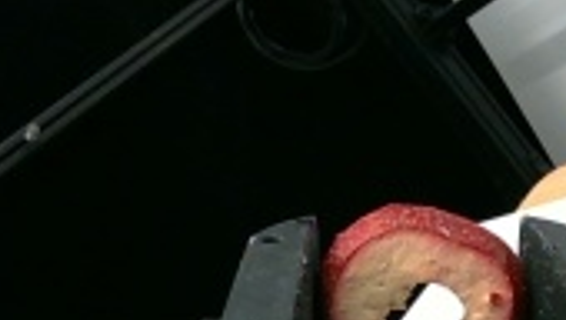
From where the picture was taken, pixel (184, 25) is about 1.39 m away.
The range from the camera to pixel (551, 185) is 0.58 m.
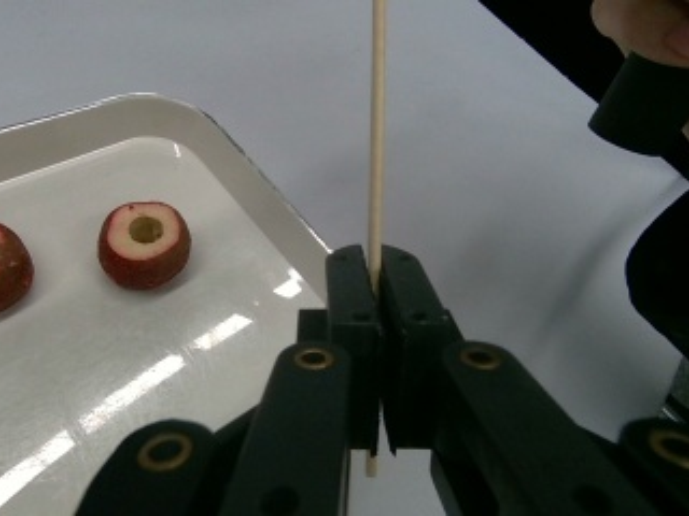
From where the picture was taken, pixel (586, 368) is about 0.23 m away.
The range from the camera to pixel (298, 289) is 0.19 m.
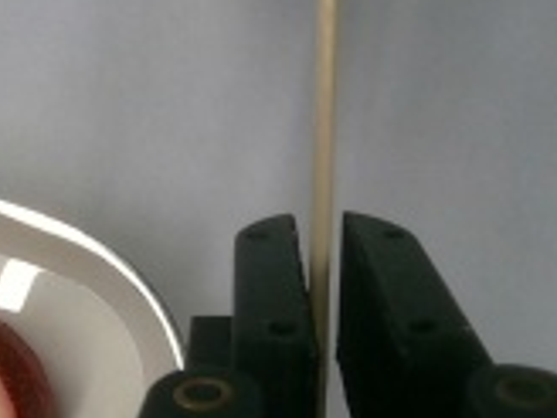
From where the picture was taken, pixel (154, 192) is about 0.13 m away.
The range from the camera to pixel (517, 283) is 0.14 m.
